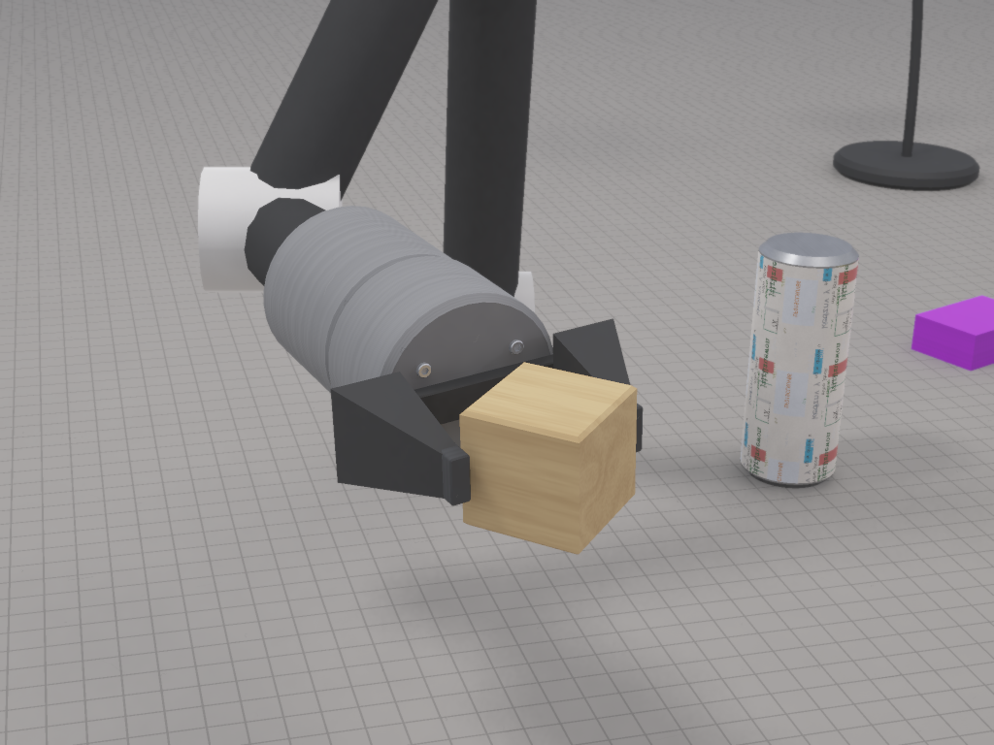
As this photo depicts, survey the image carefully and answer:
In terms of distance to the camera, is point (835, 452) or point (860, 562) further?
point (835, 452)

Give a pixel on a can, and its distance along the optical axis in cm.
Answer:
[798, 358], 83.7 cm

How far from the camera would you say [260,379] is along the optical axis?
1.001 m

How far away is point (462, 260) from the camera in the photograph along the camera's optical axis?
0.799m

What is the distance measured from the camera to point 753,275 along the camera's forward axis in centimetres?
122.3

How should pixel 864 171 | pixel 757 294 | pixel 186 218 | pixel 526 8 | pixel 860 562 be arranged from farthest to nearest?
1. pixel 864 171
2. pixel 186 218
3. pixel 757 294
4. pixel 860 562
5. pixel 526 8

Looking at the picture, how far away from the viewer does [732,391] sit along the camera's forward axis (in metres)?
1.000

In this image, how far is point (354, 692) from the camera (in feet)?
2.206

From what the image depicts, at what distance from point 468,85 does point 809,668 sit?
30.8 cm

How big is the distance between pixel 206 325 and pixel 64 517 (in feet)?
0.971

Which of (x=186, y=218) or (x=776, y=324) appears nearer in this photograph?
(x=776, y=324)

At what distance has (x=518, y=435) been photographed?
1.486 feet

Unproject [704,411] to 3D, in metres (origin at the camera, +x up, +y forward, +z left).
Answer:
(-0.024, 0.968, -0.128)

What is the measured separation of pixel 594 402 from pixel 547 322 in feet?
2.135

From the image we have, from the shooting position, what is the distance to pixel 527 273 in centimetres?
84.2

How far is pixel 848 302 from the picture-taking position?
32.87 inches

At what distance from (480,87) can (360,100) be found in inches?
4.16

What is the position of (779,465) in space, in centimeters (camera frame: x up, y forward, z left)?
(-5.1, 86.2, -15.5)
